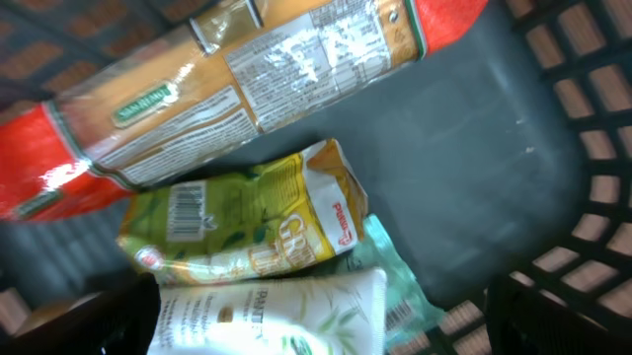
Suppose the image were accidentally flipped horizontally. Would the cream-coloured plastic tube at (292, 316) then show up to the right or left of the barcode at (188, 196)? Left.
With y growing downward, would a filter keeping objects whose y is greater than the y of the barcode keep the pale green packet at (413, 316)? Yes.
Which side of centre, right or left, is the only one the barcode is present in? Left.
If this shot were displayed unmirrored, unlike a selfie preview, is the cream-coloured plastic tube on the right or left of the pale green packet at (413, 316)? Left.
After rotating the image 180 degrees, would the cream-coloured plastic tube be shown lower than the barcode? No.
